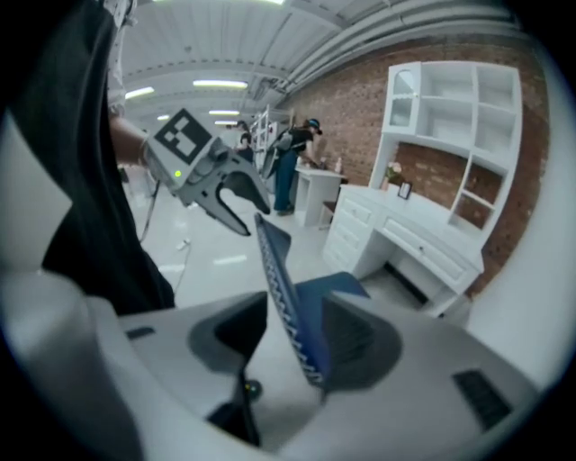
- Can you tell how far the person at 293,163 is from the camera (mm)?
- 1765 mm
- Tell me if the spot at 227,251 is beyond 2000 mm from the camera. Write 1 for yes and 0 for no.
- 0
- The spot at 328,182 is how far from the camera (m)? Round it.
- 1.64 m
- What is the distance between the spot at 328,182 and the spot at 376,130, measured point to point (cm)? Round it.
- 86 cm
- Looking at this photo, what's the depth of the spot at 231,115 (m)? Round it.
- 3.77 m
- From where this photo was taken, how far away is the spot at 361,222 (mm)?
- 886 mm
